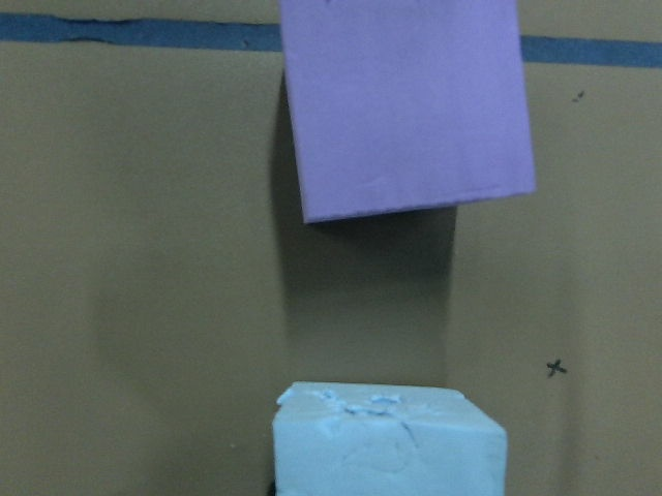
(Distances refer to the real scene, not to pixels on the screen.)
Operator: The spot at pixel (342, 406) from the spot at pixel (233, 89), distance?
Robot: roughly 117 mm
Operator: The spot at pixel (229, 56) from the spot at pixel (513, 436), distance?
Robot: roughly 181 mm
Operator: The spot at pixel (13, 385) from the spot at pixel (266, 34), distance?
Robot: roughly 157 mm
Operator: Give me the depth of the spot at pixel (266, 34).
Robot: roughly 175 mm
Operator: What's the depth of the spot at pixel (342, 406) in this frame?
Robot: roughly 138 mm
